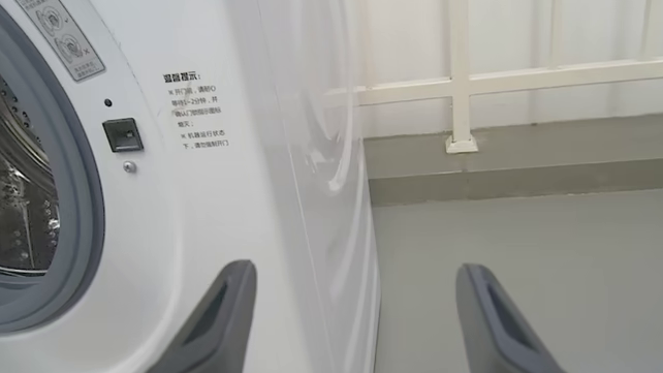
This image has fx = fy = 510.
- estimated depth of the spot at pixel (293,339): 36.5 cm
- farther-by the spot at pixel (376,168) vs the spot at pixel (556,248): 21.9 cm
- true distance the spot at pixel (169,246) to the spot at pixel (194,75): 13.2 cm
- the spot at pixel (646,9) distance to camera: 98.1 cm
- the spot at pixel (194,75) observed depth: 28.4 cm
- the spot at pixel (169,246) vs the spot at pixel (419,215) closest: the spot at pixel (169,246)
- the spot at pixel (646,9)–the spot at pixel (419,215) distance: 60.4 cm
